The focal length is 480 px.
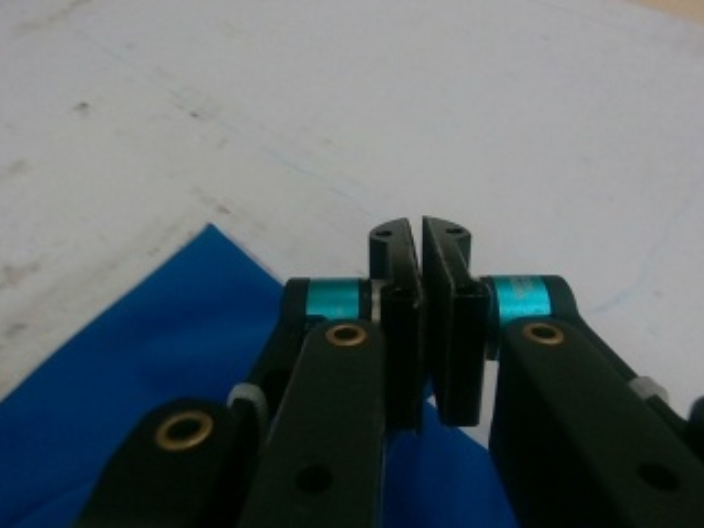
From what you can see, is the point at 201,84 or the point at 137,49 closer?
the point at 201,84

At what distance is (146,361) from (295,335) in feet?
0.41

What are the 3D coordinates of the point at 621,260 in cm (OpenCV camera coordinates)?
(10.6, -0.1, 18.4)

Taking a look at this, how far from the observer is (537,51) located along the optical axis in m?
0.26

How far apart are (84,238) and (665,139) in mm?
274

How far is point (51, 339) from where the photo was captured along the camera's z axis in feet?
0.66

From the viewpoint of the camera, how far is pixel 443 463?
0.15 m

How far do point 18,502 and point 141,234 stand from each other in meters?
0.11

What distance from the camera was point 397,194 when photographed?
0.22 meters

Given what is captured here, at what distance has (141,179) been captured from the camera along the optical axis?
24.6cm

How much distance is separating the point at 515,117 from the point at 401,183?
69 mm

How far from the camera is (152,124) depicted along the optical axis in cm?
26.8

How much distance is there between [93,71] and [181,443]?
0.32 metres

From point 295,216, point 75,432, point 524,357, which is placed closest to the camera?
point 524,357

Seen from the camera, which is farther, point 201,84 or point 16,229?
point 201,84

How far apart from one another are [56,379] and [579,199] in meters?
0.23

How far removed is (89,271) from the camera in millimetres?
219

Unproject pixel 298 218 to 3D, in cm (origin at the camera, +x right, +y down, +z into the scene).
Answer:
(-2.4, -2.0, 21.8)

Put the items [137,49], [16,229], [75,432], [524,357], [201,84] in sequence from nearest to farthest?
1. [524,357]
2. [75,432]
3. [16,229]
4. [201,84]
5. [137,49]

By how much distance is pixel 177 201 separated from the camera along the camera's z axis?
0.770ft

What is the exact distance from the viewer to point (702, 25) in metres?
0.25

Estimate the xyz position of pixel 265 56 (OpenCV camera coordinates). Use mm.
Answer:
(-52, -125, 288)
